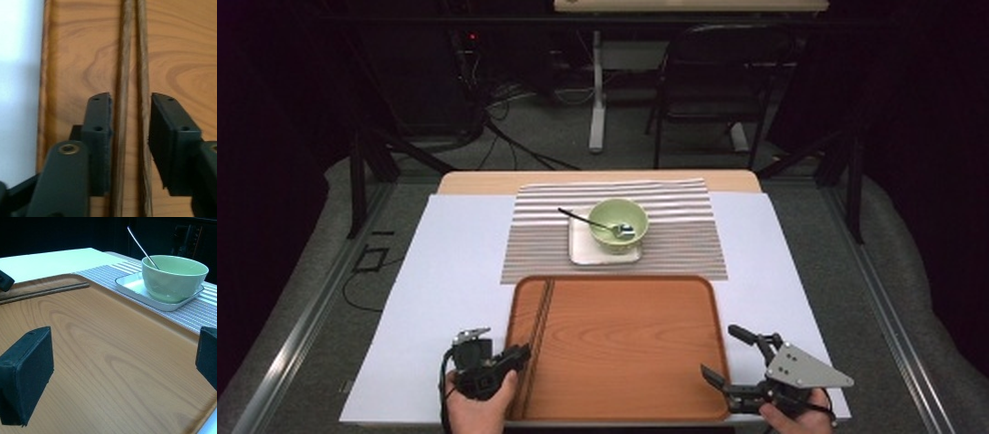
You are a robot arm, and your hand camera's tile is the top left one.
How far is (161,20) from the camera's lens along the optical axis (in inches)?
6.67

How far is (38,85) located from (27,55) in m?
0.017

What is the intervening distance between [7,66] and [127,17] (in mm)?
80

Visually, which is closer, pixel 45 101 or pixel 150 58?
pixel 45 101

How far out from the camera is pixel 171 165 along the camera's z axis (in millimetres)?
77

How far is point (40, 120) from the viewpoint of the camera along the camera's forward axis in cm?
10.4

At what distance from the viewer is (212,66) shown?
0.176 meters

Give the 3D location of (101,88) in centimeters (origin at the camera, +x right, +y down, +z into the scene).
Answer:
(-0.3, -1.1, 12.9)

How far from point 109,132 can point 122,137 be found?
39mm

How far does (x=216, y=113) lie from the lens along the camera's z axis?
161 mm

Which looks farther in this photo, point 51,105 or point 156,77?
point 156,77

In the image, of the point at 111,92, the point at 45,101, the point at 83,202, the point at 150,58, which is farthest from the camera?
the point at 150,58

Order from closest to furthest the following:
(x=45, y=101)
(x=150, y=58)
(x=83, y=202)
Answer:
(x=83, y=202) < (x=45, y=101) < (x=150, y=58)

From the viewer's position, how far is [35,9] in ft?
0.451

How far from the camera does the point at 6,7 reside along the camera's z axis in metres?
0.130

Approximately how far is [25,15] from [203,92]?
121 mm

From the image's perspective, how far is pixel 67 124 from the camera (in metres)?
0.115

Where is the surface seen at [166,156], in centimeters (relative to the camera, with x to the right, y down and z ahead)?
(1.9, 1.6, 7.8)

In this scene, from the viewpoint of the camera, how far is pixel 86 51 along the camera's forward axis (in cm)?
13.2

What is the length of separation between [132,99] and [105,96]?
0.038 meters

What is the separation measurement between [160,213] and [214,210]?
0.212ft

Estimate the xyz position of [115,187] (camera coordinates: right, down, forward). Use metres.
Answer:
(0.003, 0.038, 0.113)
